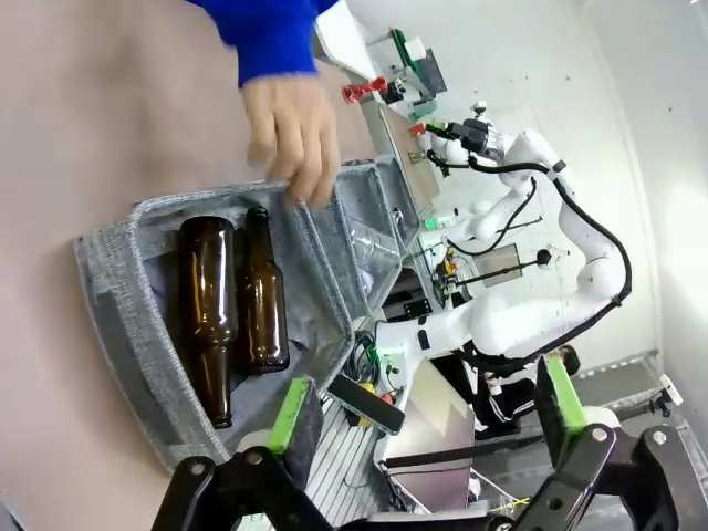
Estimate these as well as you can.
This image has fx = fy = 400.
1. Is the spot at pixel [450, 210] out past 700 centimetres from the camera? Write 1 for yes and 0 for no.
0
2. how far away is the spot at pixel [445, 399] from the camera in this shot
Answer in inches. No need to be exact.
52 inches
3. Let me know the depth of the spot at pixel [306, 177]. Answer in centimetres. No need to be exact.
33 centimetres
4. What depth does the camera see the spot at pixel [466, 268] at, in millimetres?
2818 millimetres
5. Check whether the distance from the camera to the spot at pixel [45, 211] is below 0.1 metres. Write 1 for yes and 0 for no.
0
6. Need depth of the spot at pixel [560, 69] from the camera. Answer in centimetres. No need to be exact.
290 centimetres
